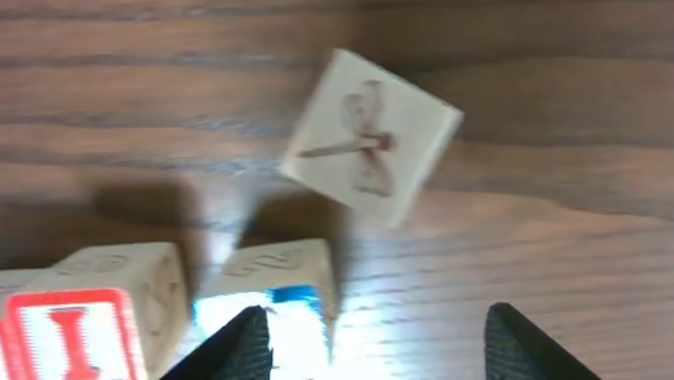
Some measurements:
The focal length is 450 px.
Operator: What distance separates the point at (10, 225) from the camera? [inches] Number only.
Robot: 5.5
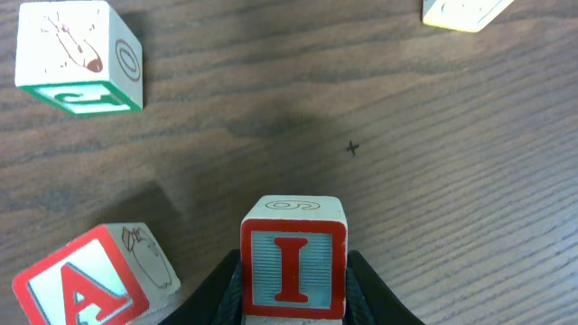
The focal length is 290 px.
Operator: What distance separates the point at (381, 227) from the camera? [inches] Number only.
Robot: 4.9
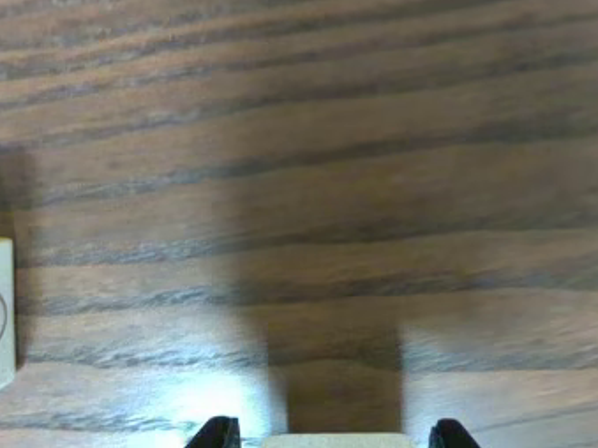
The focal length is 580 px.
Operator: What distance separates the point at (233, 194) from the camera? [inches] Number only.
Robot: 4.6
